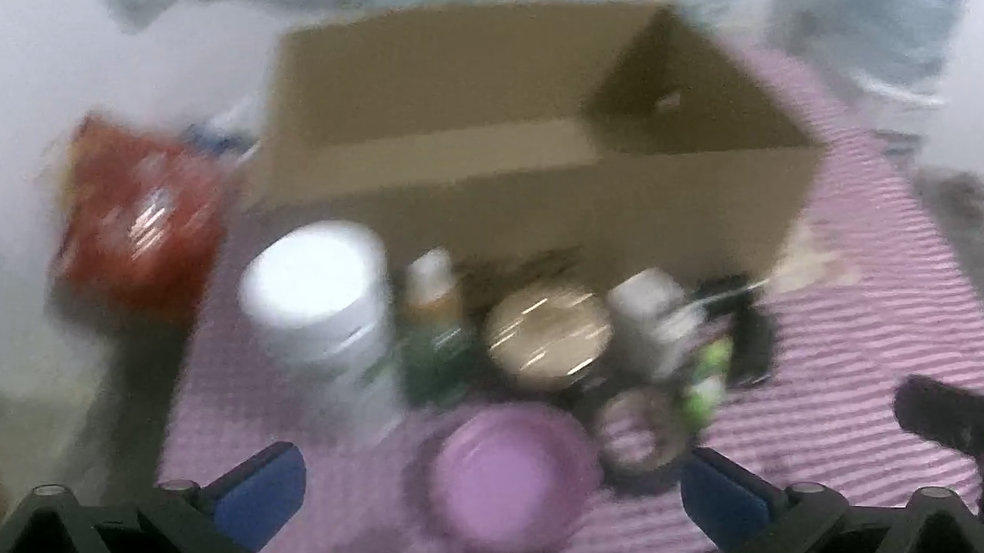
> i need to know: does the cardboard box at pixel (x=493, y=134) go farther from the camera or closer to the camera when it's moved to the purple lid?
closer
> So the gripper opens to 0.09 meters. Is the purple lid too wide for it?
no
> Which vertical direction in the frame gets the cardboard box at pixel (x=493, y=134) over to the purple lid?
down
